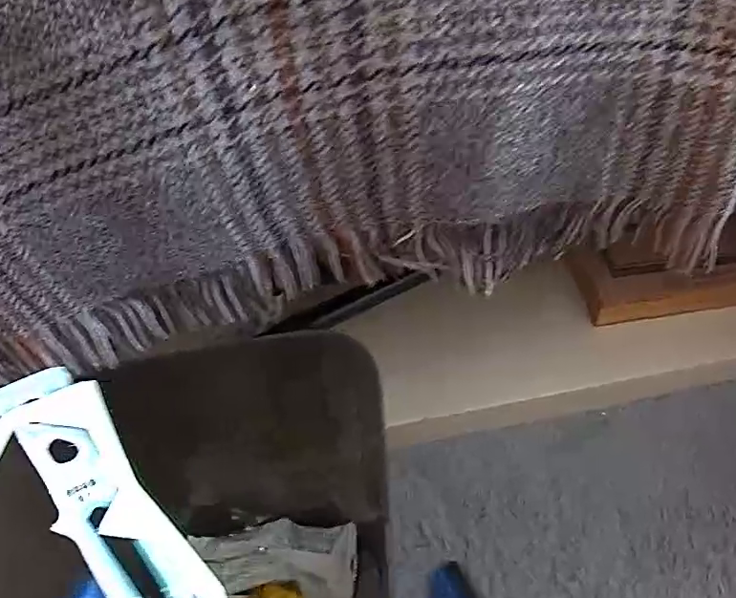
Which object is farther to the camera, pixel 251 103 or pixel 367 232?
pixel 367 232

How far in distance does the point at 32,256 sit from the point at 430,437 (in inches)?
12.09

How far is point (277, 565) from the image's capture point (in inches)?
6.61

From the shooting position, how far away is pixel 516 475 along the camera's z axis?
0.395 meters

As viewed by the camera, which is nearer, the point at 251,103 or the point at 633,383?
the point at 251,103

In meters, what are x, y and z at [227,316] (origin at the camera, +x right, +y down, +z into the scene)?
(-0.052, 0.006, 0.214)

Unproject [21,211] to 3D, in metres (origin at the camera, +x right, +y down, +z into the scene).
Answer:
(-0.097, -0.030, 0.147)

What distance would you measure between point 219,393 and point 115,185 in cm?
8.8

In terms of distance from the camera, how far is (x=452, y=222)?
190 millimetres

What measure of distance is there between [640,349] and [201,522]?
338mm

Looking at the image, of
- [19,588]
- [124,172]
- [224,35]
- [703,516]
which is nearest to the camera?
[224,35]

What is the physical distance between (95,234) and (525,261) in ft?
0.479

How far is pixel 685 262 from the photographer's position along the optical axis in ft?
0.668

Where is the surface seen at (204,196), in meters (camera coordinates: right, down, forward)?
(-0.045, -0.031, 0.163)

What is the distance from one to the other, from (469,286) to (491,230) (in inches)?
1.00

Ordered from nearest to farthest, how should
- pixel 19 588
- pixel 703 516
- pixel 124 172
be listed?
pixel 124 172, pixel 19 588, pixel 703 516

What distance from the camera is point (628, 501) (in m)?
0.377

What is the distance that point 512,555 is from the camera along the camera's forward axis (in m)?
0.367

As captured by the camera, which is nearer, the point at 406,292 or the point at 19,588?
the point at 19,588

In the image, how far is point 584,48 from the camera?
13.7 cm

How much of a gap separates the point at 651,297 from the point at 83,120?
0.378 metres

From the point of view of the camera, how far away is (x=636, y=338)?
0.401 meters

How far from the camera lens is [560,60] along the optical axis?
0.140 meters
